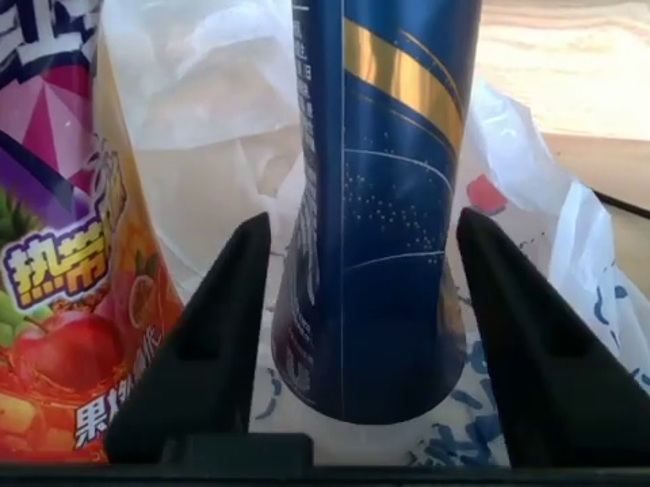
**Is the bottle at x=25, y=271 more than 4.7 cm from where the picture was taken?**
Yes.

**Is the spot at pixel x=48, y=415 at less than 5 cm from the camera?**
No.

**closer to camera: the spot at pixel x=601, y=361 or the spot at pixel x=286, y=344?**
The spot at pixel x=601, y=361.

**Depth to the spot at pixel x=88, y=66, please.**
8.3 cm.

**distance camera the spot at pixel x=568, y=66**
35.2 cm.

**The spot at pixel x=126, y=184 vs the spot at pixel x=239, y=54: is the first one nearer the camera?**
Yes.

**dist the bottle at x=25, y=271 to the spot at pixel x=286, y=344?**
6.2 cm.

